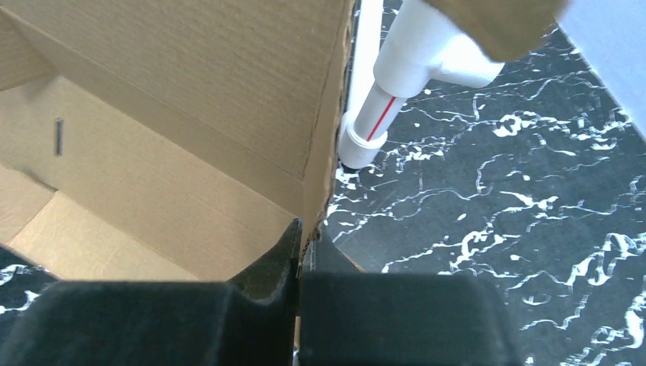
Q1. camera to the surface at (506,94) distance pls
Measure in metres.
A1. 0.383 m

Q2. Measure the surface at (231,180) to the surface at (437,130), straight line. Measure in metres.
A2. 0.228 m

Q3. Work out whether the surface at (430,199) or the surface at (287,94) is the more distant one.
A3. the surface at (430,199)

